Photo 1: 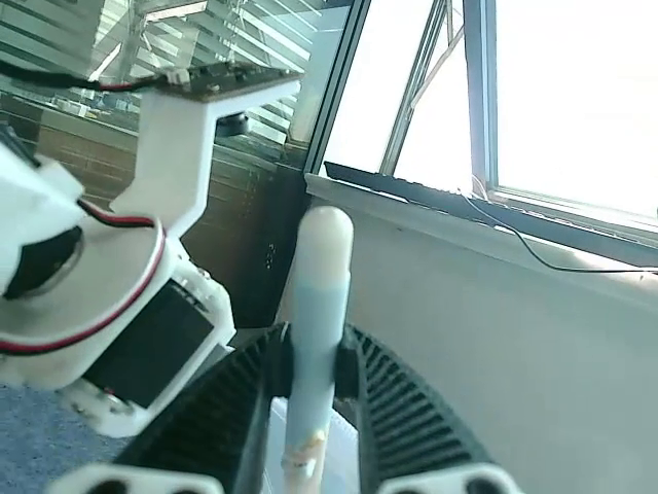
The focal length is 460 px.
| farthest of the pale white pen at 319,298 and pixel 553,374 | pixel 553,374 |
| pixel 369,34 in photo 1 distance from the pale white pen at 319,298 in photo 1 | 29 inches |
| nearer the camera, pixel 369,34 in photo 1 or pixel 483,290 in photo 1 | pixel 483,290 in photo 1 |
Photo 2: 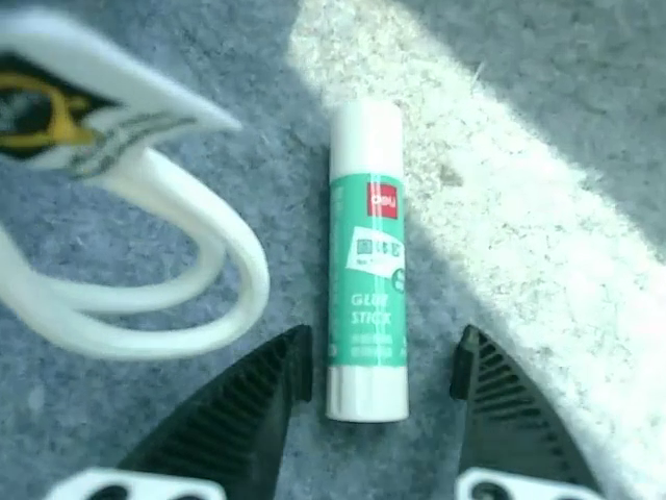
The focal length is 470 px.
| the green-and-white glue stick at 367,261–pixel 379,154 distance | 1 inch |
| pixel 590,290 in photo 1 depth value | 17 inches |
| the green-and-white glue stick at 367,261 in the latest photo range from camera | 4 inches |
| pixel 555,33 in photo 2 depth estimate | 6 inches |
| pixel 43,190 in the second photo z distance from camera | 5 inches |
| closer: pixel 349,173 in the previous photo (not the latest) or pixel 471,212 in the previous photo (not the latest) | pixel 471,212 in the previous photo (not the latest) |
